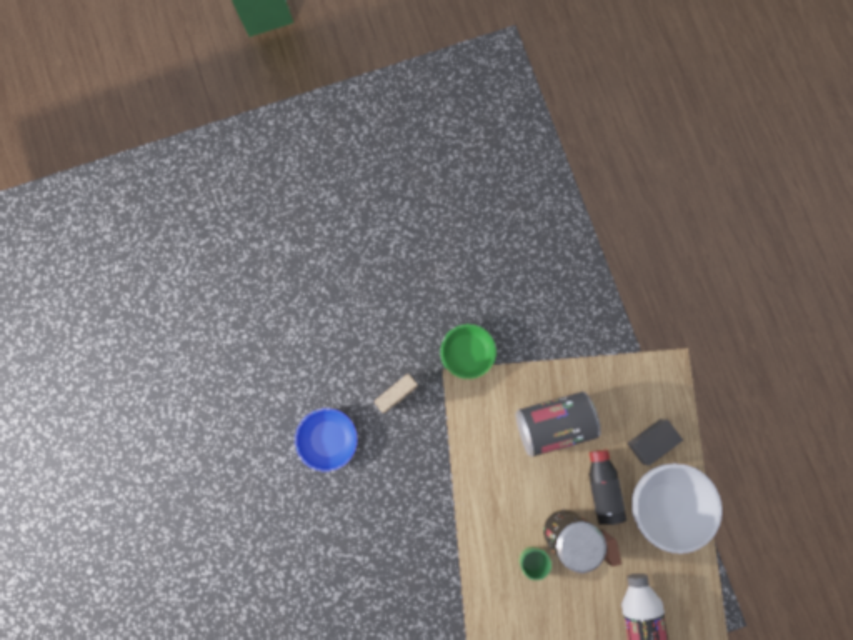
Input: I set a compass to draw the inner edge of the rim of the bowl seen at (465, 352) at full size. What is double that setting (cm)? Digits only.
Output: 7.8
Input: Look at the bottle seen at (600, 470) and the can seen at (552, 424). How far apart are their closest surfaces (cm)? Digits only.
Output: 1.9
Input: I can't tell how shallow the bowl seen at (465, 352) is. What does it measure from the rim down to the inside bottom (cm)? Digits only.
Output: 2.4
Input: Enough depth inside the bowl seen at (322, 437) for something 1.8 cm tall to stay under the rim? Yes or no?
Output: Yes
